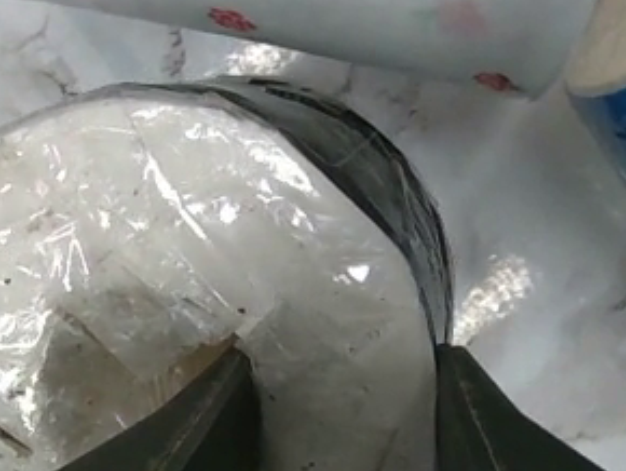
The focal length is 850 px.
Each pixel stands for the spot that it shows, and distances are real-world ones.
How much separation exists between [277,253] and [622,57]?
0.235ft

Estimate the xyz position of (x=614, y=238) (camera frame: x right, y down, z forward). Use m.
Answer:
(0.084, 0.001, 0.229)

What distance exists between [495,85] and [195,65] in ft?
0.33

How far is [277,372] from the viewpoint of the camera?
135 mm

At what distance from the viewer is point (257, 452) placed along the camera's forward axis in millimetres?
137

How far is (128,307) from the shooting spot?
13.6 centimetres

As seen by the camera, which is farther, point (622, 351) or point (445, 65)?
point (622, 351)

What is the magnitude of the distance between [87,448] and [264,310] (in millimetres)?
38

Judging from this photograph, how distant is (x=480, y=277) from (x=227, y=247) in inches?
4.71

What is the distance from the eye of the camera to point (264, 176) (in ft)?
0.43

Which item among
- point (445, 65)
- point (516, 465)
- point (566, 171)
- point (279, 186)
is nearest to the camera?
point (516, 465)

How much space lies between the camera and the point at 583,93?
0.527 ft

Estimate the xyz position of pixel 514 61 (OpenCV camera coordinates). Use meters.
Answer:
(0.036, -0.031, 0.149)

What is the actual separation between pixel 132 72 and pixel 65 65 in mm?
19

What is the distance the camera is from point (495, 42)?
5.68 inches

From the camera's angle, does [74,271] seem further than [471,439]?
Yes

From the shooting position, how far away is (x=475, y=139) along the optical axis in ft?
0.75

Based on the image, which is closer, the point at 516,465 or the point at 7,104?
the point at 516,465

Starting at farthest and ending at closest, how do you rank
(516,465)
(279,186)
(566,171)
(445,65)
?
(566,171)
(445,65)
(279,186)
(516,465)

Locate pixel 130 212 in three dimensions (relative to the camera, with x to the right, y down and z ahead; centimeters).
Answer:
(-2.8, -0.3, 13.4)

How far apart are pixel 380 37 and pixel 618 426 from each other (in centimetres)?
14.9

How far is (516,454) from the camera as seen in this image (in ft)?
0.30

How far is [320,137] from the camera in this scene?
5.93 inches
